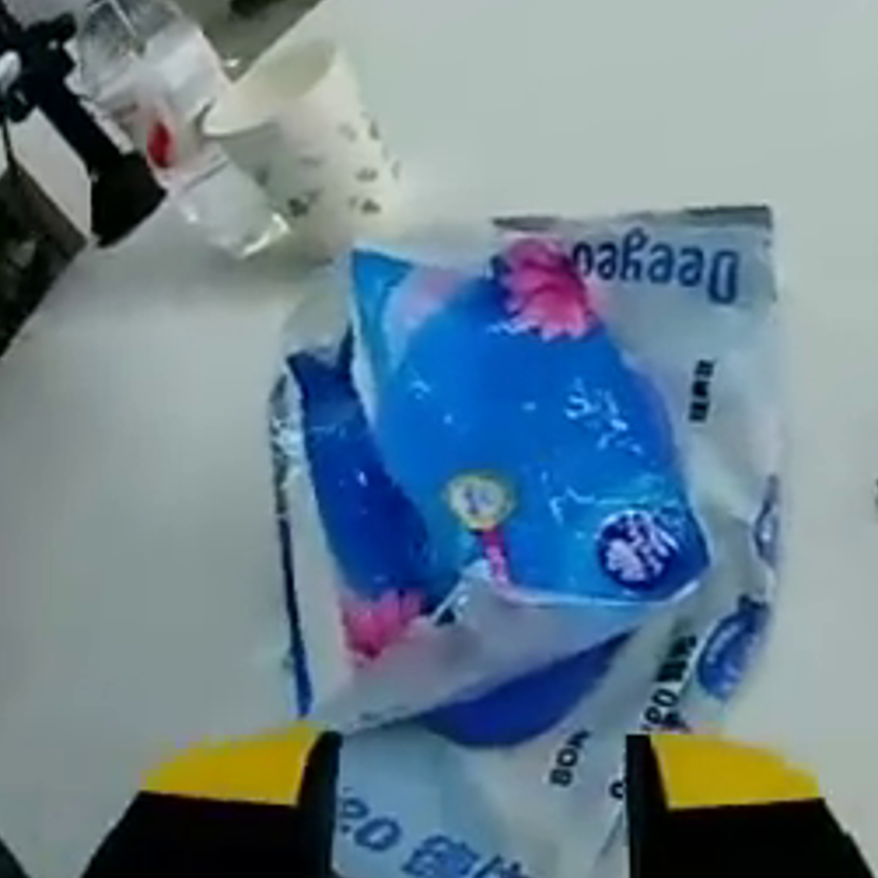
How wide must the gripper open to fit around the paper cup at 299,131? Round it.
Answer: 2 inches
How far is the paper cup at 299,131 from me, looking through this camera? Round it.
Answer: 11 inches
